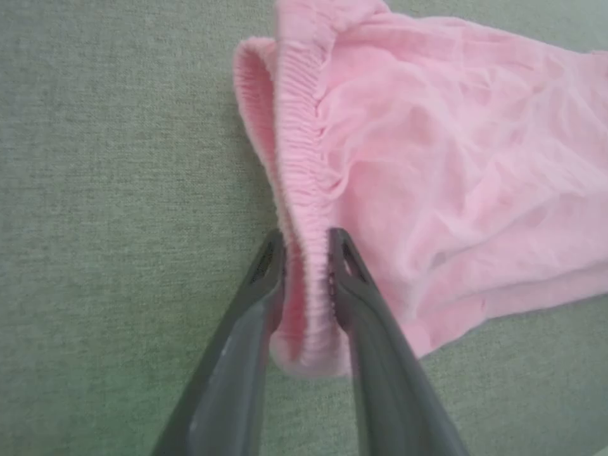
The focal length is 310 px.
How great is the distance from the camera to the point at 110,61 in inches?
4.83

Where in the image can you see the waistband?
(300, 158)

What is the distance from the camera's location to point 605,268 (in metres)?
0.185

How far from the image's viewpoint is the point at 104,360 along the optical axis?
0.100m

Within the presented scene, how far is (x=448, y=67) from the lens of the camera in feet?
0.543

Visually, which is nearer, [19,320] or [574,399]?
[19,320]

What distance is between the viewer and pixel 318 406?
121 millimetres

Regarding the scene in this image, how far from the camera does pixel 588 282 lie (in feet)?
0.594

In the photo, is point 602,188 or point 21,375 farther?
point 602,188

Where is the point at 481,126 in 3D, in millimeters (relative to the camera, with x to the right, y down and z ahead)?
(94, -54, 163)

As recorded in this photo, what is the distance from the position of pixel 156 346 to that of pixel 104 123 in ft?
0.284

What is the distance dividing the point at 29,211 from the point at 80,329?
0.146 ft

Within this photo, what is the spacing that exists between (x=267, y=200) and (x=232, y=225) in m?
0.018

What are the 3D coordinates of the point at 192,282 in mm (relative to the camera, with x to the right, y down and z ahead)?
(-41, 20, 114)

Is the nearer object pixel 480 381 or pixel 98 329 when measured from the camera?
pixel 98 329

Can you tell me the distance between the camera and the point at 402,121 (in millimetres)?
113

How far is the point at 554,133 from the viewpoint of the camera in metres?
0.190

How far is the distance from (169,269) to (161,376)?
36 mm
